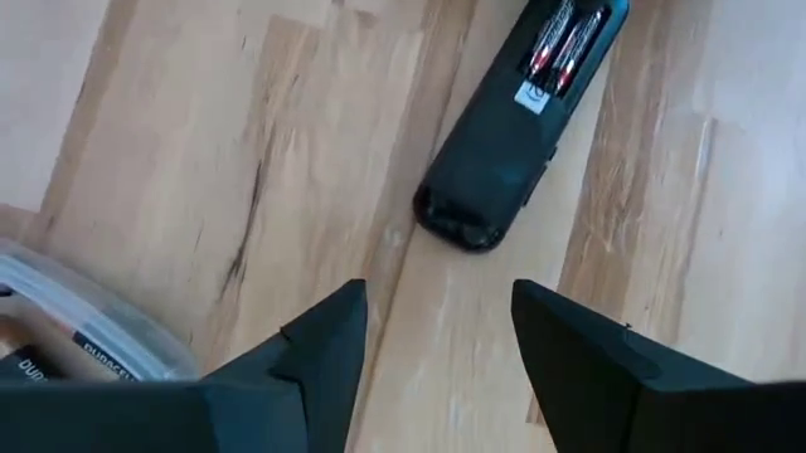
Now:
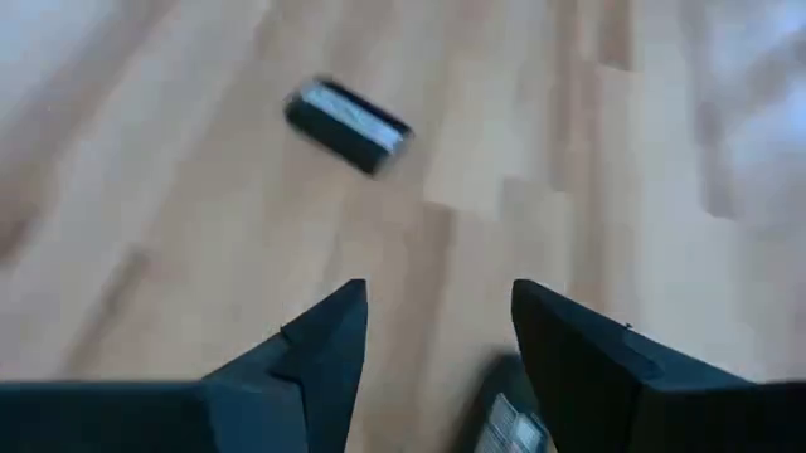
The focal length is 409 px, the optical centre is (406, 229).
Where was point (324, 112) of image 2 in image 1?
out of view
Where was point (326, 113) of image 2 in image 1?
out of view
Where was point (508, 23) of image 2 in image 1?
out of view
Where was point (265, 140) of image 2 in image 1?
out of view
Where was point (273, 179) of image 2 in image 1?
out of view
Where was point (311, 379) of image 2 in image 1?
on the gripper
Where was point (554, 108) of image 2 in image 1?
out of view
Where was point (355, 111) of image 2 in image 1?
out of view
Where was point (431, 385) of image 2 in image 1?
out of view
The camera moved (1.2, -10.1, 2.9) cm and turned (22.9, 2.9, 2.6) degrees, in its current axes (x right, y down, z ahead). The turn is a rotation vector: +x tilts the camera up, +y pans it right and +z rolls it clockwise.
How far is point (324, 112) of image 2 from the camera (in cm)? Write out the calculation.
Same point in image 1: out of view, so can't triangulate
Estimated depth ~ 23.3 cm
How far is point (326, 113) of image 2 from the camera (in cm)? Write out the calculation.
Same point in image 1: out of view, so can't triangulate
Estimated depth ~ 23.3 cm
